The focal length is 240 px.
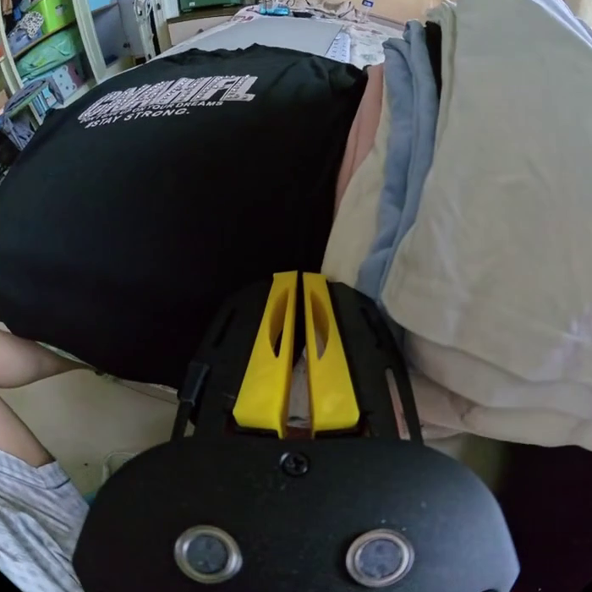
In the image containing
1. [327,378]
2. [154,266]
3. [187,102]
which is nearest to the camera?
[327,378]

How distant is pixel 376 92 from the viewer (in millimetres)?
231

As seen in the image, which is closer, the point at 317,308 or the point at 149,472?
the point at 149,472

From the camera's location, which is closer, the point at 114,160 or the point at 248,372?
the point at 248,372

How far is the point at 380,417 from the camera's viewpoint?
6.1 cm

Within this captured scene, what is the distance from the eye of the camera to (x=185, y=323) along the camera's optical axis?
0.22m

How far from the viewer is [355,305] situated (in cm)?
9.7

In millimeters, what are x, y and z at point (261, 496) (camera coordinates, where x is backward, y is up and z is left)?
(-41, -43, 8)

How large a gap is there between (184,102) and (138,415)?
0.83 m

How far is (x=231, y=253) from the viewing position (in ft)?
0.70

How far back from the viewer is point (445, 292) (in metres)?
0.08

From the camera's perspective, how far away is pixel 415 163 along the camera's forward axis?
5.40 inches

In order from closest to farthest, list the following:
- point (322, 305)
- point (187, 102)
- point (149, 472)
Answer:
point (149, 472)
point (322, 305)
point (187, 102)

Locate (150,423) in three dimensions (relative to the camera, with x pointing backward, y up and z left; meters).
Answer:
(-0.618, -0.402, 0.458)

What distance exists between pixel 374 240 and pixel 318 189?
109 mm

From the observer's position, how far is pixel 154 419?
24.56 inches

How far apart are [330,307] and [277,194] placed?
0.18 meters

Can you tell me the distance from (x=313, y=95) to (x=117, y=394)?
963 millimetres

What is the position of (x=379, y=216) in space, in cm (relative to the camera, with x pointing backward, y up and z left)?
(-16.4, 5.9, -6.1)

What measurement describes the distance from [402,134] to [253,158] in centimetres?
16.2

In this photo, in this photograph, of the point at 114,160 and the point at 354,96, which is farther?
the point at 354,96

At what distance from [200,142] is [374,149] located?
0.683ft

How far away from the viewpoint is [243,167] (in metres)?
0.24
